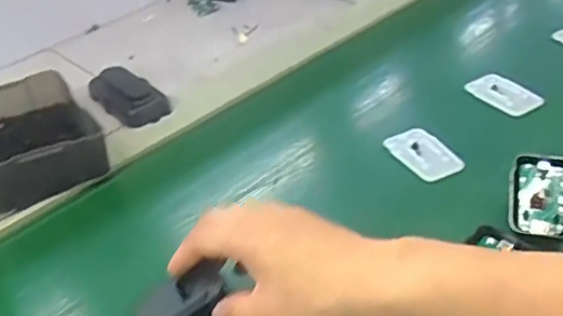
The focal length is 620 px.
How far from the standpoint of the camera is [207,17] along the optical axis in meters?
0.816

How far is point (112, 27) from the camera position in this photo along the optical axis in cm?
78.6

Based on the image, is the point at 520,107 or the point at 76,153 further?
the point at 520,107

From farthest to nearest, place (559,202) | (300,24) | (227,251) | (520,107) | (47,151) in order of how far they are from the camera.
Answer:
(300,24)
(520,107)
(47,151)
(559,202)
(227,251)

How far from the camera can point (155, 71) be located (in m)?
0.701

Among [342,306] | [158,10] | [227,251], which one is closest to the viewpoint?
[342,306]

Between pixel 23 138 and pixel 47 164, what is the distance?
9.1 cm

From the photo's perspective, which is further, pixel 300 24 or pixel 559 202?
pixel 300 24

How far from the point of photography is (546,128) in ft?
1.915

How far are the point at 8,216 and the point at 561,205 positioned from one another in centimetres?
44.5

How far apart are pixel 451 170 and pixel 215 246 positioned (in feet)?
0.892

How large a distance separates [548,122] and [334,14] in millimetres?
290

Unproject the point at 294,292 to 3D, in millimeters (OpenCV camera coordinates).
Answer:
(7, 68, 309)

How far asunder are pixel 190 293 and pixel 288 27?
1.421 ft

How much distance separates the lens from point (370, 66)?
690 mm

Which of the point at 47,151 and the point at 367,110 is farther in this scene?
the point at 367,110

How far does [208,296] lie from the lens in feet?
1.206

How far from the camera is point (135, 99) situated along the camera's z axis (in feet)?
2.037

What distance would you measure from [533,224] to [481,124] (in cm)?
18.5

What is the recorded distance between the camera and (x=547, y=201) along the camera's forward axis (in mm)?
465

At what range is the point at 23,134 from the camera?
596 millimetres

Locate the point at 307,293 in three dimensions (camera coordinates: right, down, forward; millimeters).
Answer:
(13, 68, 306)

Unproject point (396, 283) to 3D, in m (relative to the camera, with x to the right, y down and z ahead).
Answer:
(0.054, 0.059, 0.289)
